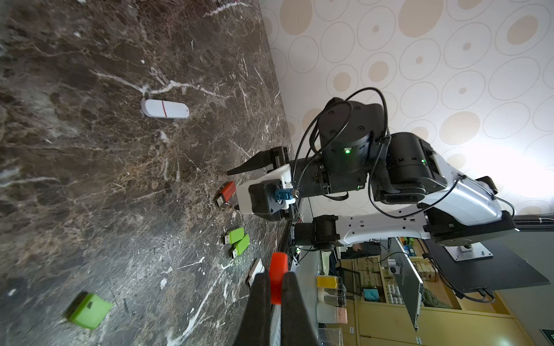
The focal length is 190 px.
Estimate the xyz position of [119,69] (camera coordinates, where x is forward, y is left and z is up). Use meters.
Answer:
(0.187, 0.149, 0.094)

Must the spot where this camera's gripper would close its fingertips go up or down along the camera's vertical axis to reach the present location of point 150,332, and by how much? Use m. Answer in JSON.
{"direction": "down", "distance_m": 0.092}

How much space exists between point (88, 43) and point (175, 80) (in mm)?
90

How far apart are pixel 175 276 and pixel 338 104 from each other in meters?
0.255

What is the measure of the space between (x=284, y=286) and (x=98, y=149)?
0.184 meters

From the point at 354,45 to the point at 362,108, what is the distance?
1.783ft

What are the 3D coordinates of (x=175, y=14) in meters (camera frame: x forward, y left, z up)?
(0.261, 0.134, 0.200)

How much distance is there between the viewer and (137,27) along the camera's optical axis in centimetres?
20.9

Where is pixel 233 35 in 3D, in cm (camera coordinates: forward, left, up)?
(40.6, 8.6, 27.1)

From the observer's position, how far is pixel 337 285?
80.3cm

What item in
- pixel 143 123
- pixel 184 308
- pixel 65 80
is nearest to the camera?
pixel 65 80

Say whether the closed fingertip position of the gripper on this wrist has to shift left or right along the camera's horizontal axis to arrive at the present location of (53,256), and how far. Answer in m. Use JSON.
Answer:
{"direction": "left", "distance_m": 0.151}

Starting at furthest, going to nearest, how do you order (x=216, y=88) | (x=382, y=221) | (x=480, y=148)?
1. (x=480, y=148)
2. (x=382, y=221)
3. (x=216, y=88)

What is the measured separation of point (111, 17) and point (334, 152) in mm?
250

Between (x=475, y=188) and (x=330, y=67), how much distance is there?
51.9cm

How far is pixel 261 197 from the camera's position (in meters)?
0.205

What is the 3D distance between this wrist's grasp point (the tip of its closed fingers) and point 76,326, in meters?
0.158

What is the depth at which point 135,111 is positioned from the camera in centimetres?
19.6

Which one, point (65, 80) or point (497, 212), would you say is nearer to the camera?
point (65, 80)

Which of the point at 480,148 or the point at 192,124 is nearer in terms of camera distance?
the point at 192,124

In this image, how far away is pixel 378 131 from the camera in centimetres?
19.1

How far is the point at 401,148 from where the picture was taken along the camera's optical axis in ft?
0.792

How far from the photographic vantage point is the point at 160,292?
0.199m

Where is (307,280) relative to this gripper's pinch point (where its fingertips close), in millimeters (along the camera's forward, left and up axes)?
(608, -119, -313)

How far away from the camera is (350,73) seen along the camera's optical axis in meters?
0.648

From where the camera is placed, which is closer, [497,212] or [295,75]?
[497,212]

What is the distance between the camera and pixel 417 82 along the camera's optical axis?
610 mm
